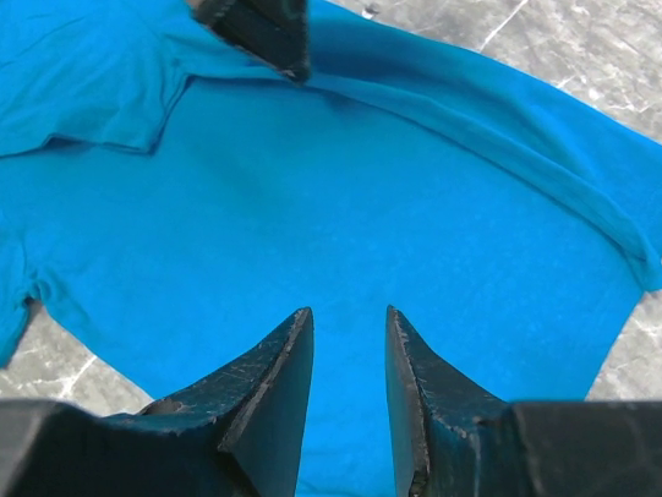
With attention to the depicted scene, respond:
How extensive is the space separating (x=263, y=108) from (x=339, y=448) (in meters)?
0.258

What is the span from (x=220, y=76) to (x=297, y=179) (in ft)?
0.350

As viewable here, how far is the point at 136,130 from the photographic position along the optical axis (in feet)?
1.311

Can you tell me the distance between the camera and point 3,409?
3.6 centimetres

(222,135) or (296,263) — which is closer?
(296,263)

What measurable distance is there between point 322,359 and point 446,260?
0.363ft

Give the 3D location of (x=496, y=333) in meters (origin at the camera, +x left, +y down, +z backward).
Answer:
(-0.111, 0.057, -0.316)

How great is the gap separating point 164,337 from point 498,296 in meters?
0.243

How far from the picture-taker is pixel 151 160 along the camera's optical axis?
393 millimetres

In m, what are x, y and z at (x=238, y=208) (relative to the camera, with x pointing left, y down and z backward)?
(0.070, -0.030, -0.370)

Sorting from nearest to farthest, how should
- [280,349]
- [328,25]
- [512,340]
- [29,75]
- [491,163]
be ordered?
[280,349], [512,340], [491,163], [328,25], [29,75]

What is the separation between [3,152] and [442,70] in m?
0.366

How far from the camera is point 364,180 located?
0.354 m

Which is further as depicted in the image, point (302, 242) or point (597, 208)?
point (302, 242)

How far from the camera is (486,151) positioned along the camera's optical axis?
336 mm

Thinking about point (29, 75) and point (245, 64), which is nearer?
point (245, 64)

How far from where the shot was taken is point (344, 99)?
369 mm

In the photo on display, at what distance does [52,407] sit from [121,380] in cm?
36.8

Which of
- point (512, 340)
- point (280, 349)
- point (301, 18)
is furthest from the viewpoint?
point (512, 340)

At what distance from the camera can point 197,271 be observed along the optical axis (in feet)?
1.205

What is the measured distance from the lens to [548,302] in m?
0.312

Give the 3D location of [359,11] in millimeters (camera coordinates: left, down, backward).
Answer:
(-23, -187, -383)

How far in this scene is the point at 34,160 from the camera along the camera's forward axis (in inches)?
16.37
